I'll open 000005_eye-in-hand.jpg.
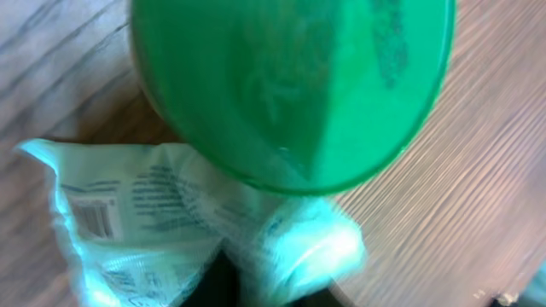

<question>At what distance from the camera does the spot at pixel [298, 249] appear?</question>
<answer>~8.0 centimeters</answer>
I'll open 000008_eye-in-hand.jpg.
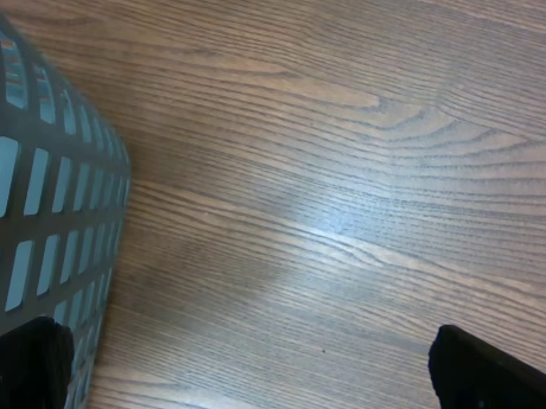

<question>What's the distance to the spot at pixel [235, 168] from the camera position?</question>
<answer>~33.1 centimeters</answer>
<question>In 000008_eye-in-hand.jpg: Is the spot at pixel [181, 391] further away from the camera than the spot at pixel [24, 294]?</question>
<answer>Yes</answer>
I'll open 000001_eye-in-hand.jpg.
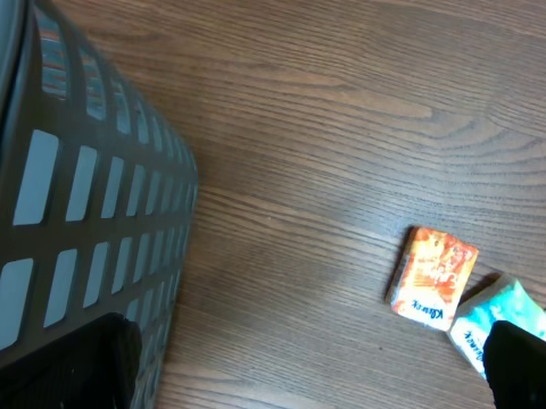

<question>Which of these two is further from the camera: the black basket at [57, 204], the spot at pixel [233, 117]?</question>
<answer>The spot at pixel [233, 117]</answer>
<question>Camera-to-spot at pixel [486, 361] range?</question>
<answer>~9.0 centimeters</answer>
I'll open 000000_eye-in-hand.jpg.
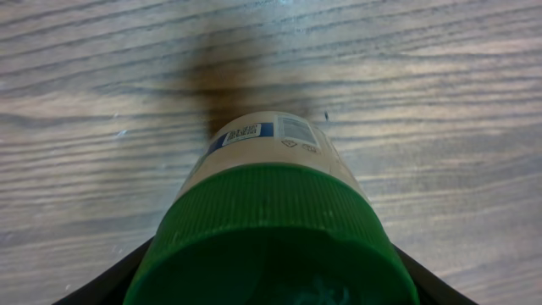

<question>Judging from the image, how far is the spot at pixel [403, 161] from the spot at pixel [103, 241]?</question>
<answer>~18.8 centimeters</answer>
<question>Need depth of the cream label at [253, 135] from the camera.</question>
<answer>~8.8 centimeters</answer>
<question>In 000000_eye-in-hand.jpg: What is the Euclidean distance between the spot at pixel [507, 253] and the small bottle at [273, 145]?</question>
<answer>~23.7 centimeters</answer>
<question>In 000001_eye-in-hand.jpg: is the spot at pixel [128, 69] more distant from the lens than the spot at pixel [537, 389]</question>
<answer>Yes</answer>
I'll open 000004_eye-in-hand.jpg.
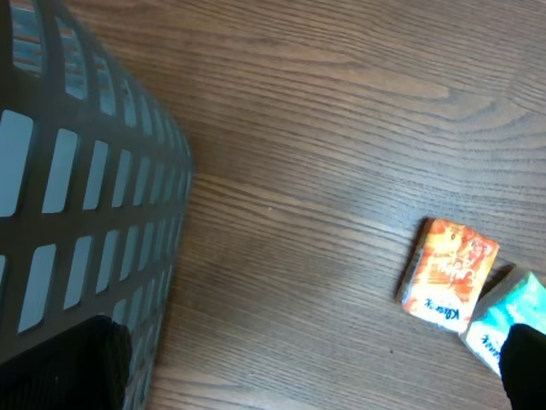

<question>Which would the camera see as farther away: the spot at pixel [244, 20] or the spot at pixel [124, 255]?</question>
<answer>The spot at pixel [244, 20]</answer>
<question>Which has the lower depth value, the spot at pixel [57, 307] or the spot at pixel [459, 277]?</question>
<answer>The spot at pixel [57, 307]</answer>
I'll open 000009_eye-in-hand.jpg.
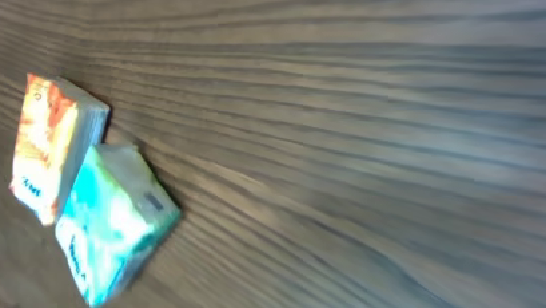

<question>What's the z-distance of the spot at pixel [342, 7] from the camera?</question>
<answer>~17.3 centimeters</answer>
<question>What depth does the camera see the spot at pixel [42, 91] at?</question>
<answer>~23.0 centimeters</answer>
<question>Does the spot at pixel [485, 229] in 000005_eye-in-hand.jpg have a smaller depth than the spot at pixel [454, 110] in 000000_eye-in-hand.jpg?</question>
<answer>No</answer>
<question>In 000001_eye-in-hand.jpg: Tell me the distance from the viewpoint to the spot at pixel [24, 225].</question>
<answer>~10.9 centimeters</answer>
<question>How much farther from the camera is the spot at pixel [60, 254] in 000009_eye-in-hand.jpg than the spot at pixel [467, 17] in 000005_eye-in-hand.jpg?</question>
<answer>7.3 centimeters</answer>
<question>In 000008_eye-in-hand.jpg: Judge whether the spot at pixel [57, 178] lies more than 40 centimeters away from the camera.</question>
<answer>No</answer>
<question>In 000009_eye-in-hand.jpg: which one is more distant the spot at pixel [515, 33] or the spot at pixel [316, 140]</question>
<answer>The spot at pixel [316, 140]</answer>
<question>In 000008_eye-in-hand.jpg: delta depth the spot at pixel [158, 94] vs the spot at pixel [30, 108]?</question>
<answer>~19.7 centimeters</answer>
